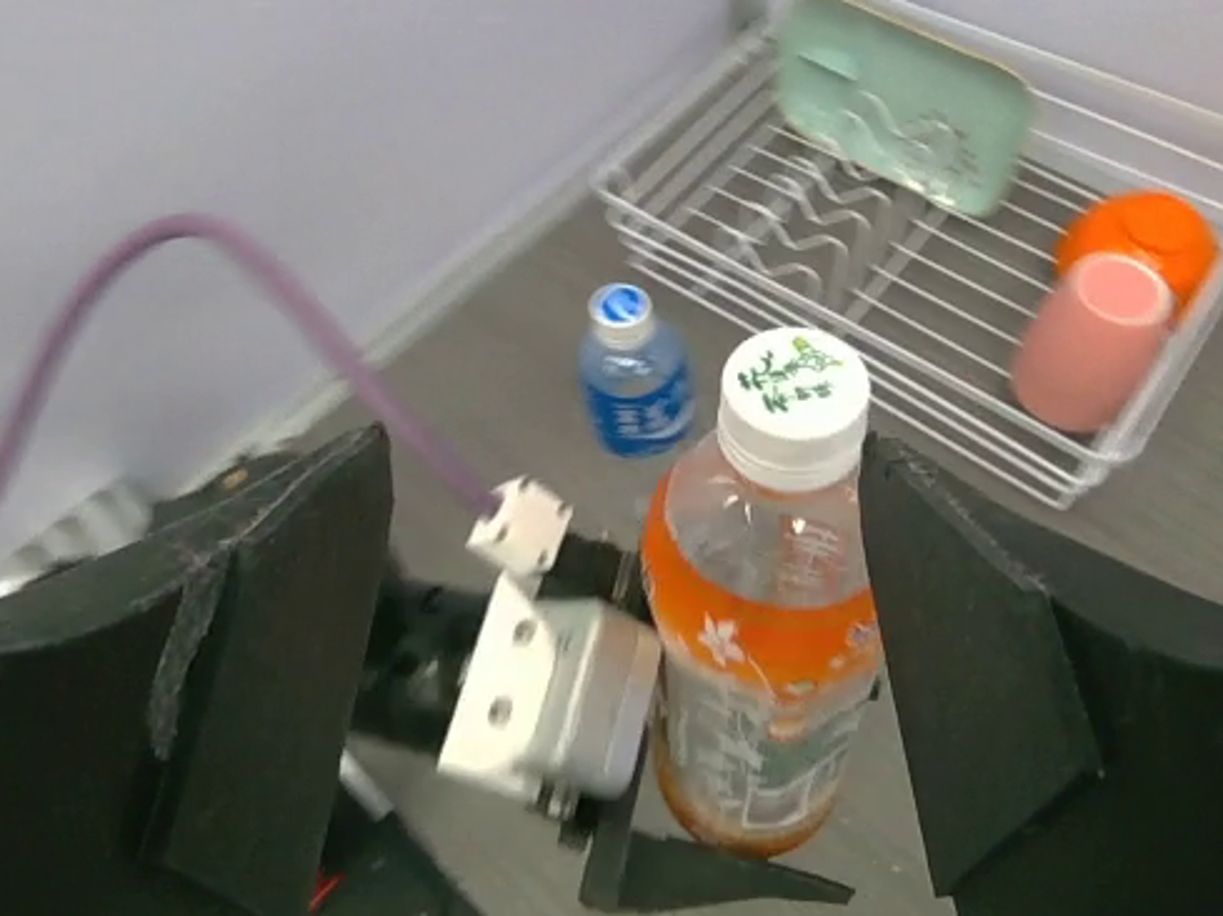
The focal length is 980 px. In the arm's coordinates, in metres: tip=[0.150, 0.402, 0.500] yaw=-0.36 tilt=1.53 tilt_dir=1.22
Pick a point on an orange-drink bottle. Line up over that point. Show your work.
Orange-drink bottle: pixel (764, 609)
Where the gripper would land: (692, 735)
Offset right in the picture ≈ 0.020 m
Offset up in the picture ≈ 0.009 m
Picture right, in the arm's axes = (cos(yaw), sin(yaw)) = (cos(-0.36), sin(-0.36)) = (0.936, -0.352)
Picture up, in the arm's axes = (-sin(yaw), cos(yaw)) = (0.352, 0.936)
Move = offset right · picture right + offset up · picture up = 0.020 · (0.936, -0.352) + 0.009 · (0.352, 0.936) = (0.022, 0.001) m
Goal = tip + move = (0.150, 0.402) + (0.022, 0.001) = (0.172, 0.403) m
Length of the move = √(0.022² + 0.001²) = 0.022 m
Already lined up (within 0.02 m)? 0.022 ≥ 0.02, so no
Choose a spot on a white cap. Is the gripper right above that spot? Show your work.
White cap: pixel (796, 389)
Where the gripper would land: (692, 735)
Offset right in the picture ≈ 0.030 m
Offset up in the picture ≈ 0.032 m
Picture right, in the arm's axes = (cos(yaw), sin(yaw)) = (cos(-0.36), sin(-0.36)) = (0.936, -0.352)
Picture up, in the arm's axes = (-sin(yaw), cos(yaw)) = (0.352, 0.936)
Move = offset right · picture right + offset up · picture up = 0.030 · (0.936, -0.352) + 0.032 · (0.352, 0.936) = (0.039, 0.019) m
Goal = tip + move = (0.150, 0.402) + (0.039, 0.019) = (0.189, 0.421) m
Length of the move = √(0.039² + 0.019²) = 0.043 m
Lined up (within 0.02 m)? 0.043 ≥ 0.02, so no
